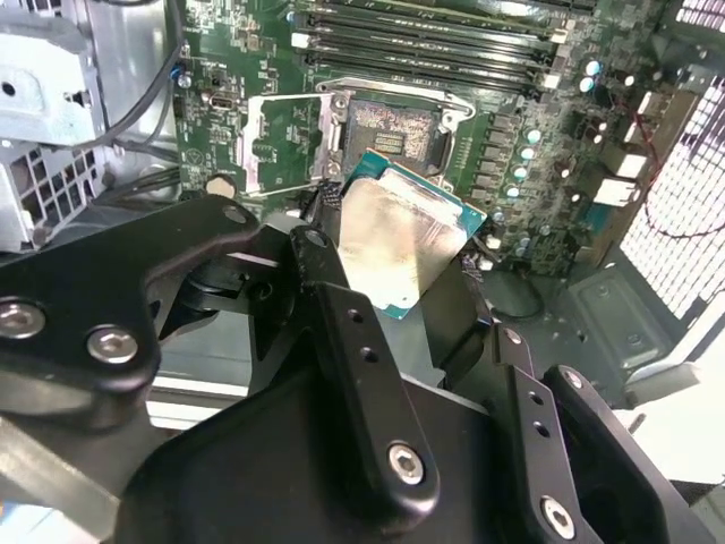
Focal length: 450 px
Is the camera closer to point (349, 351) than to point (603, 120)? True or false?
True
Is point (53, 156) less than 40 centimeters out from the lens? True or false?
True
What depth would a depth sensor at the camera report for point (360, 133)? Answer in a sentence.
It's roughly 29.5 centimeters from the lens.
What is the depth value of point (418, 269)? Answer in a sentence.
The camera is 15.3 centimeters from point (418, 269).
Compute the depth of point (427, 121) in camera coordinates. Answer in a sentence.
It's about 29.0 centimeters away.
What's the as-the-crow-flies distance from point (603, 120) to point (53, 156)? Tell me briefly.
Looks like 34.6 centimeters.
